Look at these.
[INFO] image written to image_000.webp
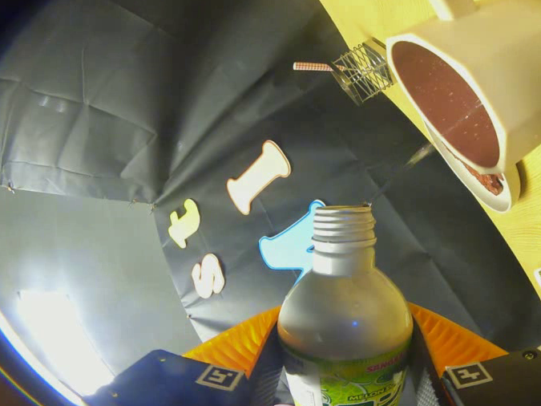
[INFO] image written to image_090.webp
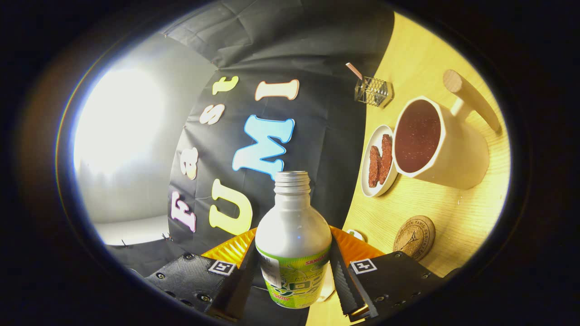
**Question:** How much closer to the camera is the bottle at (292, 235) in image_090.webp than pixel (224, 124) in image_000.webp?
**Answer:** 0.915 metres

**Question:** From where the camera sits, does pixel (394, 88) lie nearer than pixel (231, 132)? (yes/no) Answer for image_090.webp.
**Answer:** yes

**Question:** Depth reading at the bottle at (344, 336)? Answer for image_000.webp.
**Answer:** 0.086 metres

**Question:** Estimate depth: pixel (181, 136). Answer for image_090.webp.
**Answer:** 0.893 metres

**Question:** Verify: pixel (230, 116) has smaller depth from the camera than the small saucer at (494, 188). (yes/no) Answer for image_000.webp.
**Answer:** no

